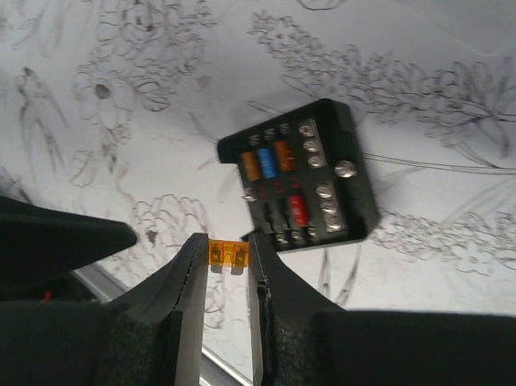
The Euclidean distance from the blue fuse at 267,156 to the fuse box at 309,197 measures 0.037 m.
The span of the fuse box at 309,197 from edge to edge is 0.082 m.
